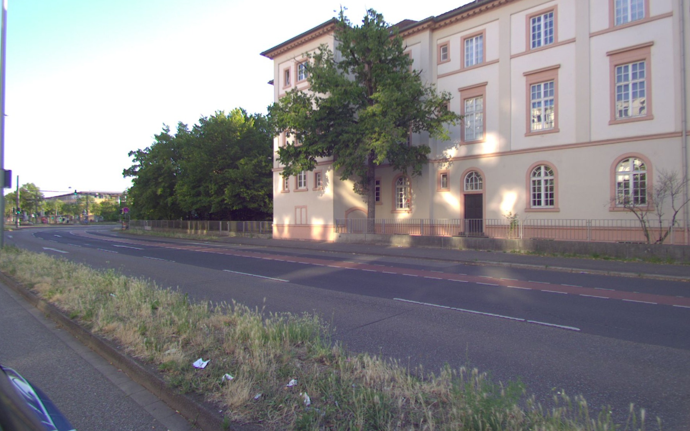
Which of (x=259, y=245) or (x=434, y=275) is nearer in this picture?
(x=434, y=275)

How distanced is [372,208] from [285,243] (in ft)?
19.1

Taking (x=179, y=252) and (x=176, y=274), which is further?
(x=179, y=252)

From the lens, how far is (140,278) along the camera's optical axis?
9512mm

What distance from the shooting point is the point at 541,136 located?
1906 cm

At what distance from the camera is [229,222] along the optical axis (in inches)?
1360

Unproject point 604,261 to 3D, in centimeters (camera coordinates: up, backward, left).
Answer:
(-150, -1293, -869)

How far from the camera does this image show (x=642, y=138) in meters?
16.3

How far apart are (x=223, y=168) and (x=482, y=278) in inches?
1039

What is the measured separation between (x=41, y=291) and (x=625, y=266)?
15.1 metres

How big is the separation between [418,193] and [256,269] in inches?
552

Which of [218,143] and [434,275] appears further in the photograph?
[218,143]

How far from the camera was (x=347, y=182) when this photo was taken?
77.9ft

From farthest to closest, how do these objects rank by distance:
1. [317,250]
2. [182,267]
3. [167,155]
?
[167,155]
[317,250]
[182,267]

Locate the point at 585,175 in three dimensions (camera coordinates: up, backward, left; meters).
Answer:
(1.80, -17.73, -11.06)

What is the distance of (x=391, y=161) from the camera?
22434 millimetres

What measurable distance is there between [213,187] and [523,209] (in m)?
23.0

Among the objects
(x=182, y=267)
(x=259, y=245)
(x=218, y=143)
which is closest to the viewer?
(x=182, y=267)

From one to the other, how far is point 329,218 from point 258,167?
39.1 feet

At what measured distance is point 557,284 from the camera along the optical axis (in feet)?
30.4

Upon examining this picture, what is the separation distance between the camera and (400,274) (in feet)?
34.9

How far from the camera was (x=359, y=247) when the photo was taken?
20.0m

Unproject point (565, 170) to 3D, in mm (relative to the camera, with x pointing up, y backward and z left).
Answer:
(2075, -18249, -10471)
